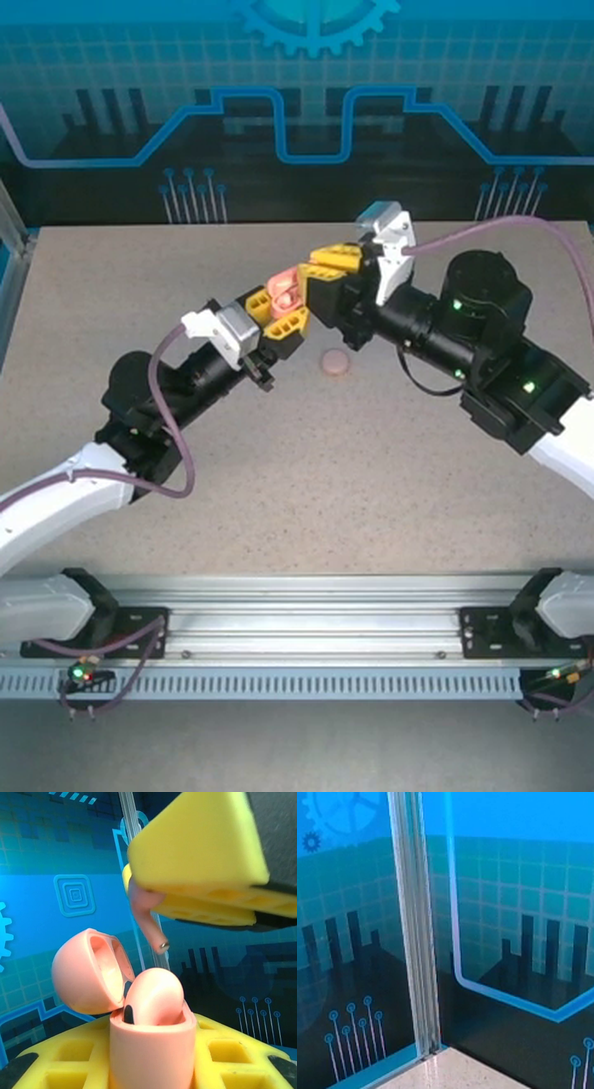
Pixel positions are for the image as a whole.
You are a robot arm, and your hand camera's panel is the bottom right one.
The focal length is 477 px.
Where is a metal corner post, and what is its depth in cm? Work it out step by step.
Pixel: (406, 883)
Opposite edges: (397, 880), (428, 878)
Span in pixels = sqrt((428 - 397)**2 + (880 - 878)**2) = 31 px
Physical span ~ 5.5 cm
Distance from the camera = focal length * physical span / span in pixels = 477 * 5.5 / 31 = 84.6 cm
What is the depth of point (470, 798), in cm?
70.6
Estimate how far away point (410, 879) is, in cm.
83.4
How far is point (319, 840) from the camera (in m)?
0.73
